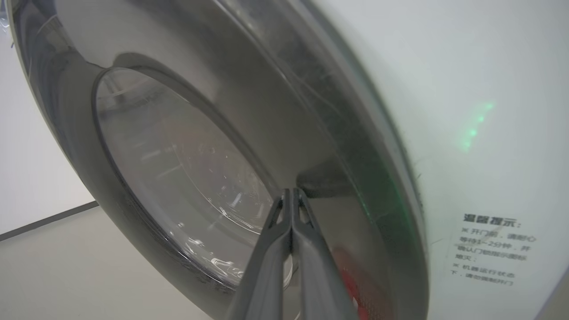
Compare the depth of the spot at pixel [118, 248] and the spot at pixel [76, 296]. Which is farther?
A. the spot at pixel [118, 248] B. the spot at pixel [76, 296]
A.
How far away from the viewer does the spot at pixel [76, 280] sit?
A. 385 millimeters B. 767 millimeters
B.
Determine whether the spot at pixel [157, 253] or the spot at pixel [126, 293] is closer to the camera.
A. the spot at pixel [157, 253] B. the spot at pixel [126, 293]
A.
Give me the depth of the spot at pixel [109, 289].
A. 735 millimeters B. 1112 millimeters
A.
